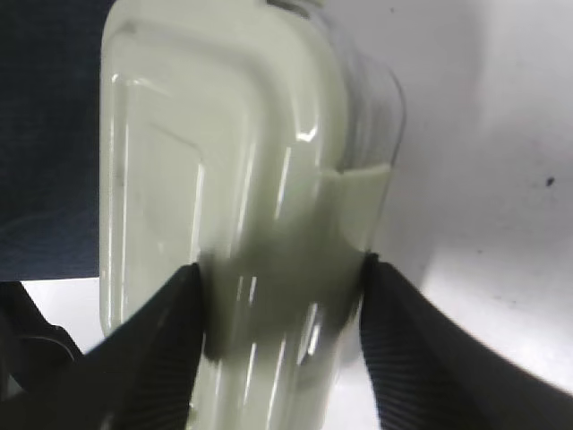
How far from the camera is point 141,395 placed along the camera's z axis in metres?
0.07

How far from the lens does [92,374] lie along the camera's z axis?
0.07m

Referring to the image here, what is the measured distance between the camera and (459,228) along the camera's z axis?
0.13 metres

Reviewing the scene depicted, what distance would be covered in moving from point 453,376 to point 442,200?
71mm

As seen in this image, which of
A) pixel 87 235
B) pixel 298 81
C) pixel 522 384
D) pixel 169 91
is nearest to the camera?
pixel 522 384

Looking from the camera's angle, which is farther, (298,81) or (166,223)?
(166,223)

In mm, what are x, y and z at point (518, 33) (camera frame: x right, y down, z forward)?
(58, -41, 111)

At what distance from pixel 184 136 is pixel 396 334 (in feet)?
0.22

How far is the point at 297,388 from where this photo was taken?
4.36 inches

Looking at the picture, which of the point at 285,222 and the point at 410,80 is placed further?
the point at 410,80

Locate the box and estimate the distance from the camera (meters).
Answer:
(224, 179), 0.101 meters

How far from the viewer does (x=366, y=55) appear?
0.463 ft

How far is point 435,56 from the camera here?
12.6 cm

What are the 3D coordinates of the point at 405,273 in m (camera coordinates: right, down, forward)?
(0.038, 0.025, 0.145)

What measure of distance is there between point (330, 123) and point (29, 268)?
228mm

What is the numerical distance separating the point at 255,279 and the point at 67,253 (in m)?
0.19

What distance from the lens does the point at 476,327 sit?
0.13m

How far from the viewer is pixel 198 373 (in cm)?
12.2
